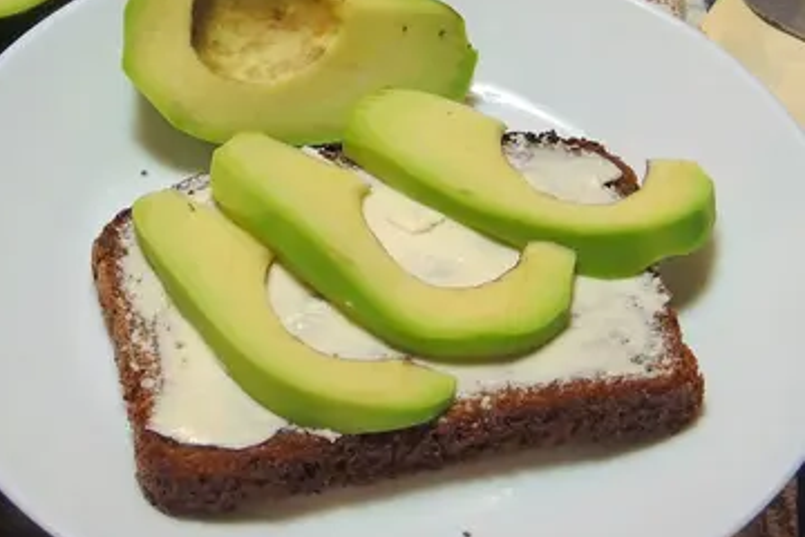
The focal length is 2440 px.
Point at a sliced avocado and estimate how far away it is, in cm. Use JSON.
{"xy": [513, 202], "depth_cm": 49.8}
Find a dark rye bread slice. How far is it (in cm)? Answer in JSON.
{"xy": [387, 448], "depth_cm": 48.3}
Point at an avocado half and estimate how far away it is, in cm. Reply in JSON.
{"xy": [280, 34], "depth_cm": 54.7}
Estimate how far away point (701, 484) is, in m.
0.492
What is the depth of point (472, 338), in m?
0.479
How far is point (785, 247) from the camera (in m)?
0.528
